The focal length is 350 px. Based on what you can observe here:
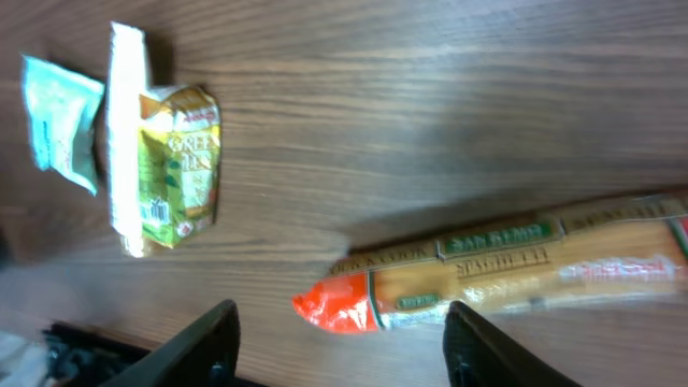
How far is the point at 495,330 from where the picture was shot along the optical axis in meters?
0.073

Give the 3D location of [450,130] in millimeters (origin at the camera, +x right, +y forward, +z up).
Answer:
(77, 245, 43)

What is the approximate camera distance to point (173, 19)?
0.947ft

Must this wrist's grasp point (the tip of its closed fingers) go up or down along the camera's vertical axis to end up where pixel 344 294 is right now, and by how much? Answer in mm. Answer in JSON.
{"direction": "down", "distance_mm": 41}

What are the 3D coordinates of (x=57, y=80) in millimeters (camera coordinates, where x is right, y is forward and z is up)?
(-265, 323, 105)

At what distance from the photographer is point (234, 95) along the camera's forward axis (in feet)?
0.965

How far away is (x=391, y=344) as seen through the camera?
0.332 meters

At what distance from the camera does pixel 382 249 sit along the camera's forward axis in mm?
276

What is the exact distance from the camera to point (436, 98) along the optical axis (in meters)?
0.241

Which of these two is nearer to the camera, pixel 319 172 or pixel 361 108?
pixel 361 108

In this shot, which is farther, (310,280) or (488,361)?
(310,280)

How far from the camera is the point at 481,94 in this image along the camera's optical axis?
0.231 meters

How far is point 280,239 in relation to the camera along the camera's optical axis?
332 millimetres

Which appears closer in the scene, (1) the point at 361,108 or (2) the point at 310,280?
(1) the point at 361,108

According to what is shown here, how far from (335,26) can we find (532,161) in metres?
0.165

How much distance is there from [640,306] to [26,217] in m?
0.681

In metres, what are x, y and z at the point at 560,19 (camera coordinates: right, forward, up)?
(0.129, 0.203, 0.101)

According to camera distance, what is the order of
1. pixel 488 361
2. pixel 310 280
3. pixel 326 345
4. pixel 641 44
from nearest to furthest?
pixel 488 361
pixel 641 44
pixel 310 280
pixel 326 345

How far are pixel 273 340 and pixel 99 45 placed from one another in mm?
345

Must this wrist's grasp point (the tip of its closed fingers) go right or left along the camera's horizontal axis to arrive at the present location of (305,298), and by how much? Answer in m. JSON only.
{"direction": "left", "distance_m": 0.027}

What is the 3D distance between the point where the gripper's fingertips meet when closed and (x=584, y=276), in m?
0.170

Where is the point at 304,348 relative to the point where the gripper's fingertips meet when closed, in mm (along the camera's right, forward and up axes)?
(-39, 281, -135)

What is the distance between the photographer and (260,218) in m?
0.332

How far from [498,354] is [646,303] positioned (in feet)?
0.853

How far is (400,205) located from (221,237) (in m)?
0.191

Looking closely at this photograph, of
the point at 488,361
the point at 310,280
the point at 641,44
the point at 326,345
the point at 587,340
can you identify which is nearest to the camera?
the point at 488,361
